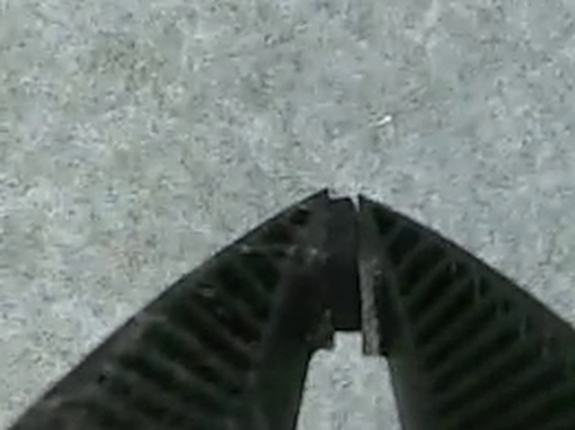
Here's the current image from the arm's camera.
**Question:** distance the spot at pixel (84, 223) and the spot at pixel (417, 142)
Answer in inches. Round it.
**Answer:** 3

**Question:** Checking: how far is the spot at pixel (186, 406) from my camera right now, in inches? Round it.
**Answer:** 4

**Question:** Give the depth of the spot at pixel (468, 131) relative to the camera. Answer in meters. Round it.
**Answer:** 0.25

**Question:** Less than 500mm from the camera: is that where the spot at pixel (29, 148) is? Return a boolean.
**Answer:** True

